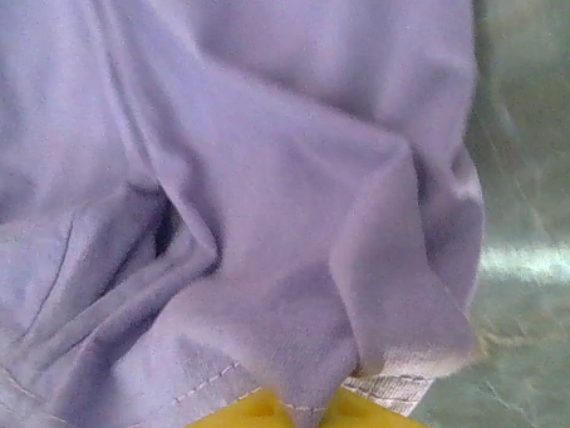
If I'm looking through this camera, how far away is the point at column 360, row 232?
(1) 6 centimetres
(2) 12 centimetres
(2)
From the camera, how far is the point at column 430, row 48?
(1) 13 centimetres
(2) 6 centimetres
(1)
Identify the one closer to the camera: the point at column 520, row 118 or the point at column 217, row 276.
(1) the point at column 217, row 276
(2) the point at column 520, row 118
(2)
